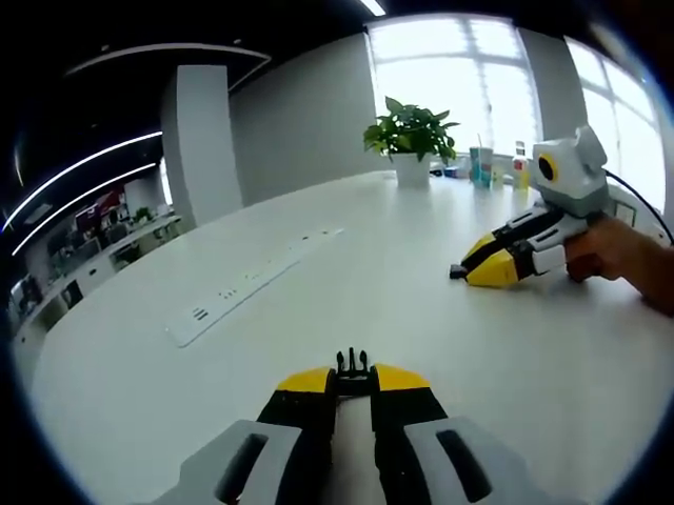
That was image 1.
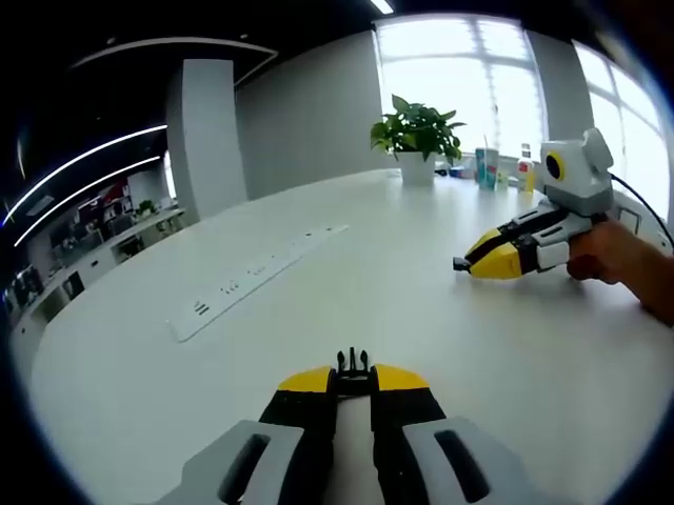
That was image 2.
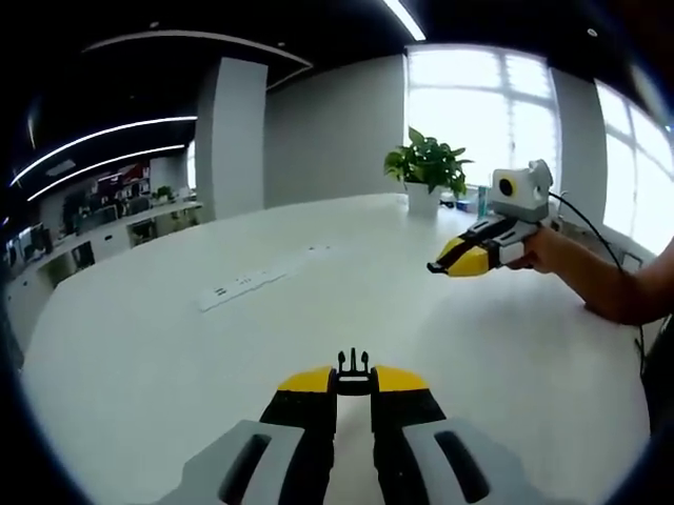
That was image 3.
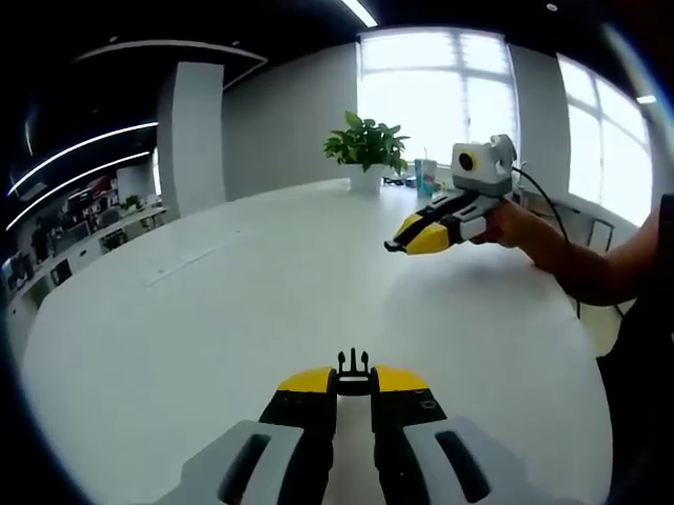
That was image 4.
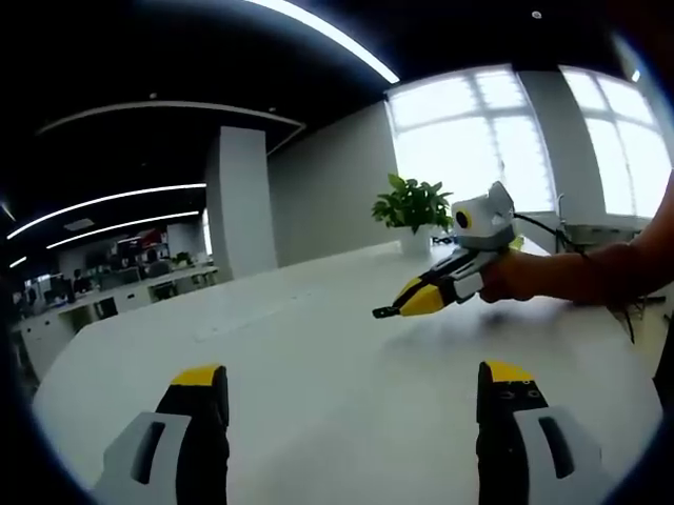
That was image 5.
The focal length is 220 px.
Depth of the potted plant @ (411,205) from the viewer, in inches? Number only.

33.9

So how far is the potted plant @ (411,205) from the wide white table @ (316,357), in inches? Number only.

30.3

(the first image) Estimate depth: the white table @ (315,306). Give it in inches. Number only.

7.5

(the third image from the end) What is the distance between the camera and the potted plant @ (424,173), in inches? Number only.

28.9

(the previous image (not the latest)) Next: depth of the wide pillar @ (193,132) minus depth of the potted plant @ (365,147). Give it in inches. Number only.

37.9

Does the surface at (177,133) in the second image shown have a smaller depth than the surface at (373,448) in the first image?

no

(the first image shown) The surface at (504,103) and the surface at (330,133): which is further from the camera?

surface at (330,133)

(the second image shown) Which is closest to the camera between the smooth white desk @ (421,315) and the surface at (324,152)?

smooth white desk @ (421,315)

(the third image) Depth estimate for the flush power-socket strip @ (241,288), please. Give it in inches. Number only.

11.2

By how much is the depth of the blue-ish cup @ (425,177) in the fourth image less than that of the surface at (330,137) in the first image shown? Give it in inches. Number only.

59.8

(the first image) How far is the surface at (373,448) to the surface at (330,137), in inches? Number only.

106.1

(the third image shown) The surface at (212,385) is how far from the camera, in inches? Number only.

5.3

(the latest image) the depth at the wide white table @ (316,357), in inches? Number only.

9.6

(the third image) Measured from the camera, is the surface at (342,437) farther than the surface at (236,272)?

no

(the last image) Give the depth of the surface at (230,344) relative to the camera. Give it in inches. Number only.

11.4

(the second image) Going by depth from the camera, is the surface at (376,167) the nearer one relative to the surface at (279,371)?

no

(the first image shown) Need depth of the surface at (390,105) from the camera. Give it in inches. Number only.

27.9

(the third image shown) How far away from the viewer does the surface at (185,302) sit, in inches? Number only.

9.5

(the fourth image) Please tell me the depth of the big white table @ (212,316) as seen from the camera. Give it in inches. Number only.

7.9

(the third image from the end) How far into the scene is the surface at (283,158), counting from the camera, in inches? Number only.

120.2

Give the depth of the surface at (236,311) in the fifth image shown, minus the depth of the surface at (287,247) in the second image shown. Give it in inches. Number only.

5.3

